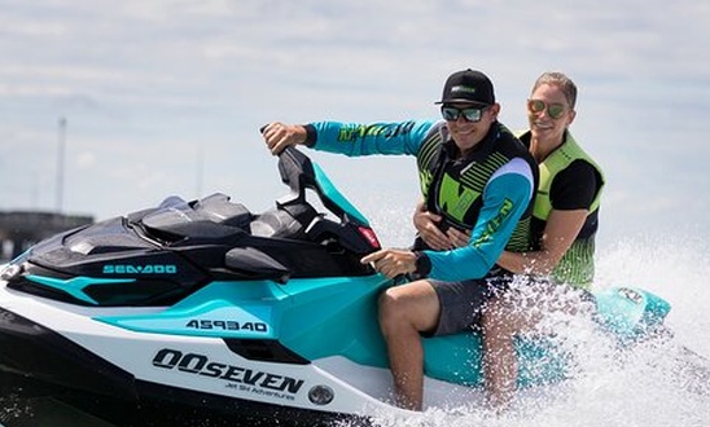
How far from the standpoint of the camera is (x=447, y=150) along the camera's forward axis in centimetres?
1240

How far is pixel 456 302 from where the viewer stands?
1219cm

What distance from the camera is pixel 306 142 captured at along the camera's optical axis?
1314 centimetres

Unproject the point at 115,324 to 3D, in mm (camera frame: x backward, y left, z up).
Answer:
(-11500, 894, -414)

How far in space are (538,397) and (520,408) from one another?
147 mm

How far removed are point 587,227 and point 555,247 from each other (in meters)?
0.45

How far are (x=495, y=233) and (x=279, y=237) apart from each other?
849 mm

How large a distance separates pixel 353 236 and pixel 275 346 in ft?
2.12

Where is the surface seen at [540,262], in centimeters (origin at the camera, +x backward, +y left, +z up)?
(-1242, -75, -20)

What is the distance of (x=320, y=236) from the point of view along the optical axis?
39.8ft

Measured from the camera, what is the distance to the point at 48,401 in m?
11.8

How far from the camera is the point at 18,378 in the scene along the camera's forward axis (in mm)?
11672

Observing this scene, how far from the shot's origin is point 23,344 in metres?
11.4

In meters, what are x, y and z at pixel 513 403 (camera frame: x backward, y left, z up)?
(-12.36, -0.64, -0.76)

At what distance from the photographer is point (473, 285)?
12302 millimetres

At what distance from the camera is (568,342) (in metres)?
12.6

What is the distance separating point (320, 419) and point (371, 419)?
20 cm

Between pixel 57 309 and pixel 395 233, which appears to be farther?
pixel 395 233

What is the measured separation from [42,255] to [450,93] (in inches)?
67.0
